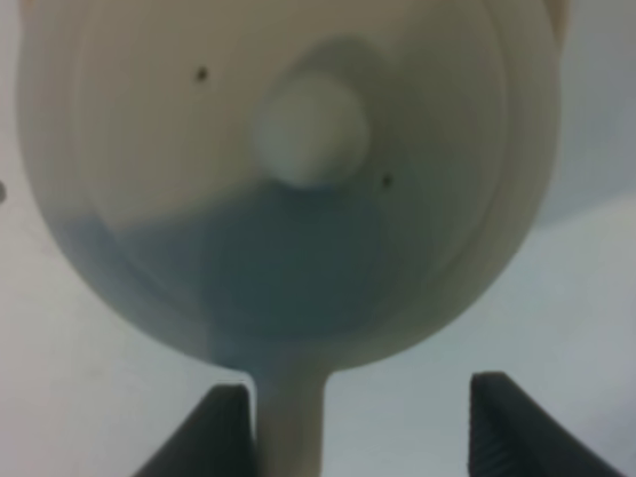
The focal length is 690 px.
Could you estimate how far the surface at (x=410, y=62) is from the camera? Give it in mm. Approximately 157 mm.
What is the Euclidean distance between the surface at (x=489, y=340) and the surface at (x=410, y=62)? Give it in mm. Approximately 85 mm.
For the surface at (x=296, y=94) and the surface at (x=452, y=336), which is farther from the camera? The surface at (x=452, y=336).
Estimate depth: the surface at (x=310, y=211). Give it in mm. Approximately 165 mm.
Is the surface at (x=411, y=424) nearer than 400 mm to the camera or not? Yes.
